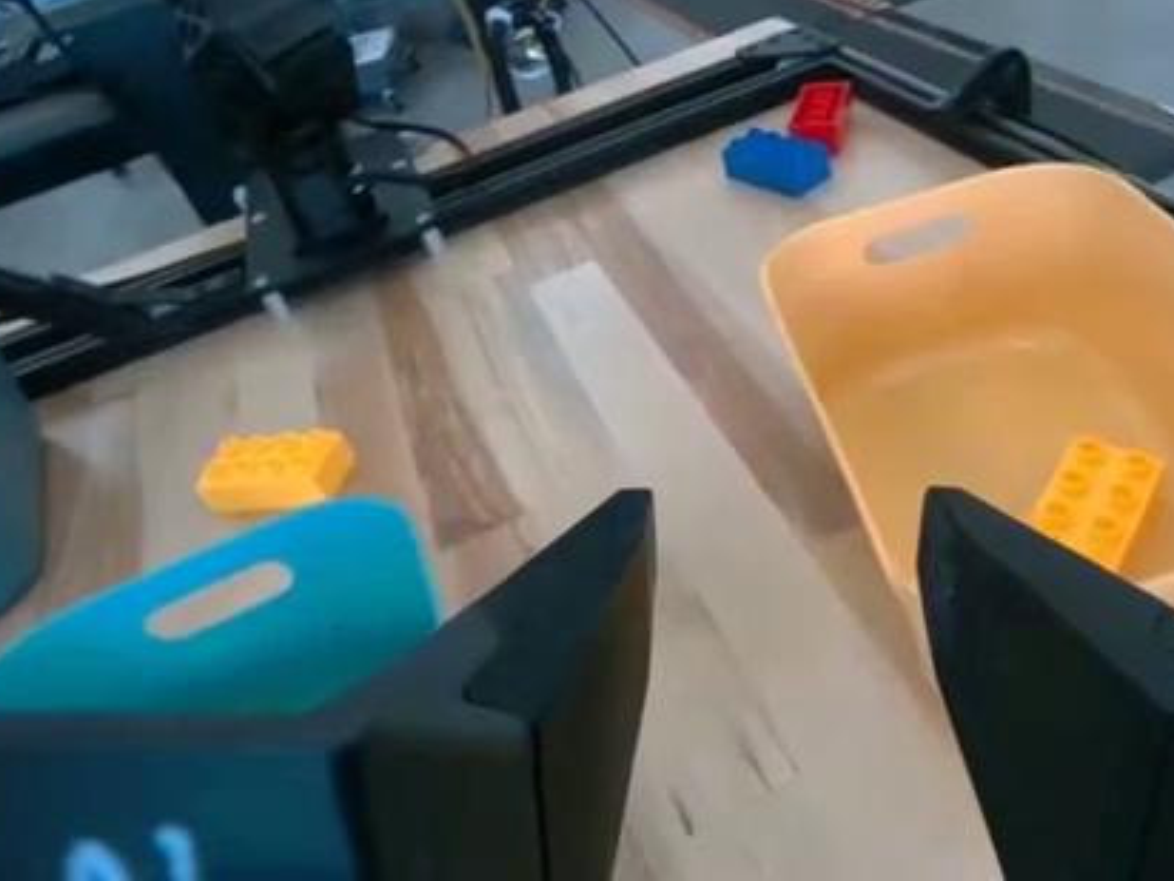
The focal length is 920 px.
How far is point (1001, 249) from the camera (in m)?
0.385
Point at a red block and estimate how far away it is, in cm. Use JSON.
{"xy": [819, 115], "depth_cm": 60.1}
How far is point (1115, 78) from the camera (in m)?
2.567
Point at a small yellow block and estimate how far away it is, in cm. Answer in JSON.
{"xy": [269, 471], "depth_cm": 42.4}
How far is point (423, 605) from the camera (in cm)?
30.9
